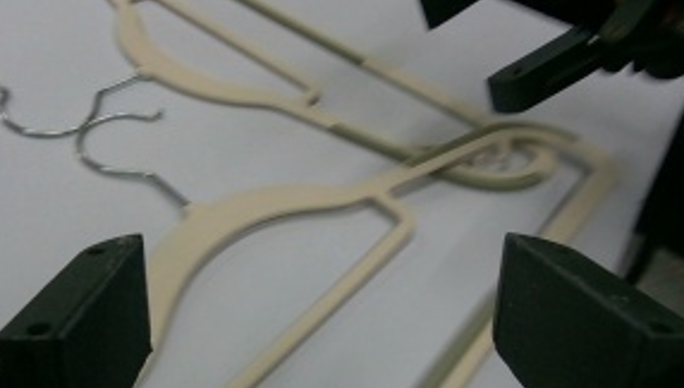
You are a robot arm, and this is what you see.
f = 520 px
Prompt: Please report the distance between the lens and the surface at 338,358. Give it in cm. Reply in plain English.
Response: The surface at 338,358 appears at a camera distance of 19.6 centimeters.

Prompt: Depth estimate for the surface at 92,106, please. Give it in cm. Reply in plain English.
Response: The estimated depth of the surface at 92,106 from the camera is 26.2 centimeters.

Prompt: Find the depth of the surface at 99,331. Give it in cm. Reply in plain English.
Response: The camera sees the surface at 99,331 at a depth of 7.2 centimeters.

